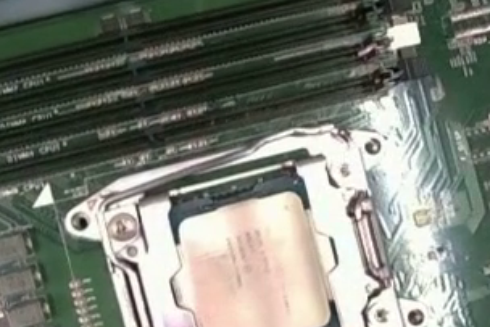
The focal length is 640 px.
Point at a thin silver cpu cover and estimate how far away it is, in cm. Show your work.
Location: (252, 277)
Opposite edges: (120, 305), (378, 236)
Span in the image = √((378 − 120)² + (305 − 236)²) = 267 px
Actual span ≈ 8.2 cm
Distance from the camera = focal length × actual span / span in the image = 640 × 8.2 / 267 = 19.7 cm
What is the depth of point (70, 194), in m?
0.195
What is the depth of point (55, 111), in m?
0.194
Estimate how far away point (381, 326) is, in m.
0.197
